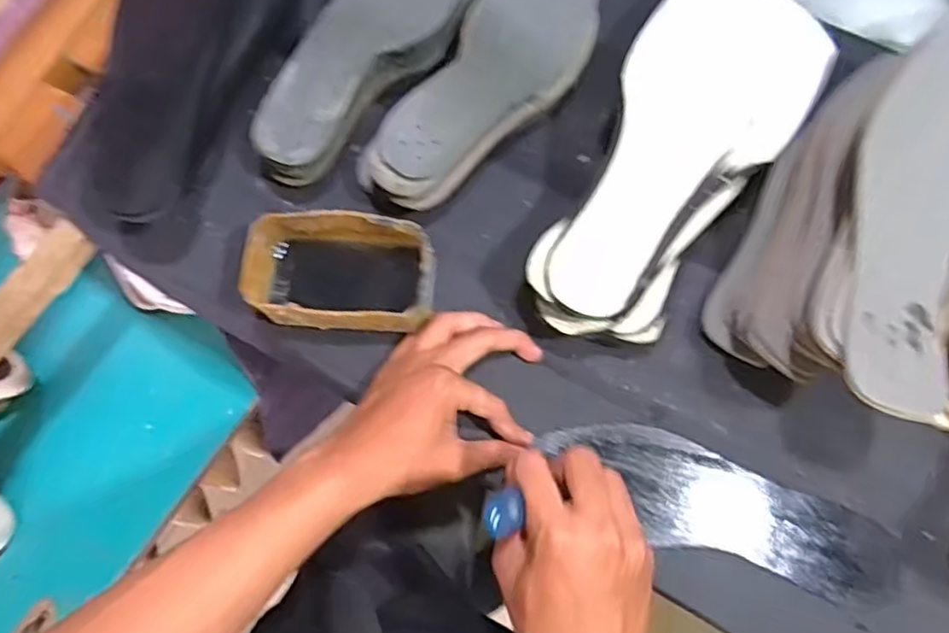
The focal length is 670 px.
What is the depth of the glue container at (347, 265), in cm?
49.9
